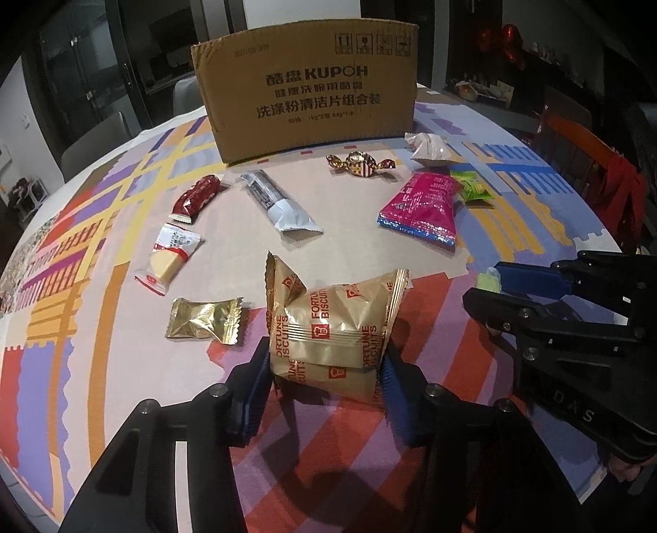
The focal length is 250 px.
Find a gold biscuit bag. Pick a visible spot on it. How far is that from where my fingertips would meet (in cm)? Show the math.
Where the fingertips would meet: at (325, 344), depth: about 13.1 cm
Gold biscuit bag: at (329, 335), depth: about 9.4 cm
Forward = object depth - fingertip depth = 9.4 - 13.1 = -3.7 cm
Right of the fingertips: about 0.2 cm
Down from the fingertips: about -1.3 cm
Distance = sqrt(forward^2 + right^2 + down^2) = sqrt((-3.7)^2 + 0.2^2 + (-1.3)^2) = 3.9 cm
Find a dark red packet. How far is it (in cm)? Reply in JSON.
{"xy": [190, 204], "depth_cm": 20.1}
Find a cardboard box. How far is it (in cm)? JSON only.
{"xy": [308, 82], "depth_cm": 19.5}
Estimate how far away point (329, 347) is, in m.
0.093
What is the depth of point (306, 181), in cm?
22.2
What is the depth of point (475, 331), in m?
0.129
